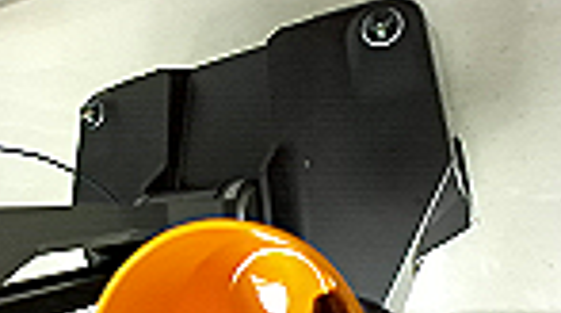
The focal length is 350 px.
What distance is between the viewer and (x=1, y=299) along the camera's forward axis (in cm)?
24.6

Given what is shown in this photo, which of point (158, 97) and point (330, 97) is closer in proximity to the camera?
point (330, 97)

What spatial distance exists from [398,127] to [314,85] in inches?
5.07

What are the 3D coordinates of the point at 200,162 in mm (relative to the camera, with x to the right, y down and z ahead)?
(-132, 9, 574)

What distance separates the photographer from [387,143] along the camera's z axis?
16.64 inches

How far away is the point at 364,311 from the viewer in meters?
0.120

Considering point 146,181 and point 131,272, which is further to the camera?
point 146,181

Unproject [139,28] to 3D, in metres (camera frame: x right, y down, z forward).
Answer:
(-0.354, -0.323, 0.875)

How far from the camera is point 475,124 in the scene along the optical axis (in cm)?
58.0

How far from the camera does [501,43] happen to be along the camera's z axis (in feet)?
2.015

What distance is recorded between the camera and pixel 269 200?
0.421 m

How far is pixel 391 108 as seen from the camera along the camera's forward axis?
0.430 m

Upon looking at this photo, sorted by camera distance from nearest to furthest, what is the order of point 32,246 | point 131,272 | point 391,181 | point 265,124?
point 131,272, point 32,246, point 391,181, point 265,124

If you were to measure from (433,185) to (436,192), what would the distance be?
10 mm

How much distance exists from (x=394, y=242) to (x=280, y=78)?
272mm

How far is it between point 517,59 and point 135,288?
2.318ft

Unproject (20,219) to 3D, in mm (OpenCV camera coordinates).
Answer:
(-169, 41, 229)

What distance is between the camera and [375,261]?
39.4 centimetres

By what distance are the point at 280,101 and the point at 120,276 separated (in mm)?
385

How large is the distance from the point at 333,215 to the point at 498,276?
0.376 meters

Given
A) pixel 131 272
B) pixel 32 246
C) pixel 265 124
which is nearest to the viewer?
pixel 131 272

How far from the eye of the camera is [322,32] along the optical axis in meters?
0.489

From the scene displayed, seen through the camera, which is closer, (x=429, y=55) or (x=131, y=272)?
(x=131, y=272)
